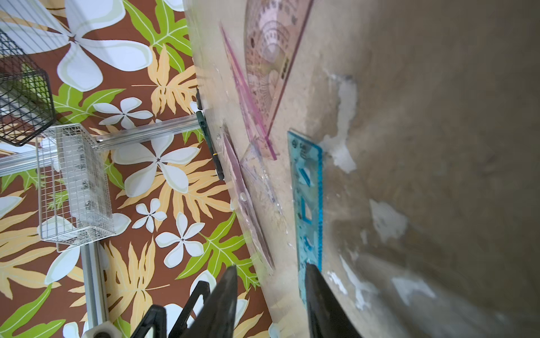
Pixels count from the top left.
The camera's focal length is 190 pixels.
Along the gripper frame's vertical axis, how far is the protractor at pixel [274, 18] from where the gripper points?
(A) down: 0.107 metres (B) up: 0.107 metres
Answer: (B) up: 0.107 metres
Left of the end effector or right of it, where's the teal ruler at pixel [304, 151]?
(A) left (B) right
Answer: (B) right
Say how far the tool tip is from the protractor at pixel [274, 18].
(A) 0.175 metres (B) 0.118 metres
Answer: (B) 0.118 metres
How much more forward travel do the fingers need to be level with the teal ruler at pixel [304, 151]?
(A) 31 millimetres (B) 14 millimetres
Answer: (A) 31 millimetres
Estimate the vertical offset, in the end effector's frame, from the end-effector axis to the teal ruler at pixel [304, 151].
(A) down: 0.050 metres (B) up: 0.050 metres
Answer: (B) up: 0.050 metres
